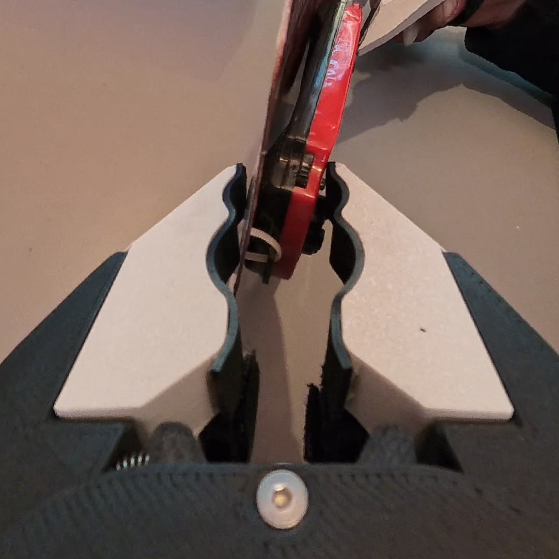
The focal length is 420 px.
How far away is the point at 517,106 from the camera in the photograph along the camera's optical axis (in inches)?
13.22

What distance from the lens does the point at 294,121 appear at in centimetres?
13.5

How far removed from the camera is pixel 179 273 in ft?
0.291

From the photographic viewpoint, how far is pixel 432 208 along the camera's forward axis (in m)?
0.277

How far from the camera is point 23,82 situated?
0.717 feet

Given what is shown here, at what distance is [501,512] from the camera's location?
5.3 centimetres

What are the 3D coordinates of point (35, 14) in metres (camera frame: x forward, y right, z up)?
(0.231, -0.150, 0.165)

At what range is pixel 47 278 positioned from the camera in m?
0.199

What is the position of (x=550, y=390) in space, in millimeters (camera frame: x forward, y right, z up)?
(69, 42, -16)

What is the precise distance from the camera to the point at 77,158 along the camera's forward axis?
0.217m

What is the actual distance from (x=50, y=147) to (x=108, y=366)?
0.191m

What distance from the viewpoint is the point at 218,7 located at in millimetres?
274

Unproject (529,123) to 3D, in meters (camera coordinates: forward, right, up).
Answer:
(0.334, 0.214, 0.138)
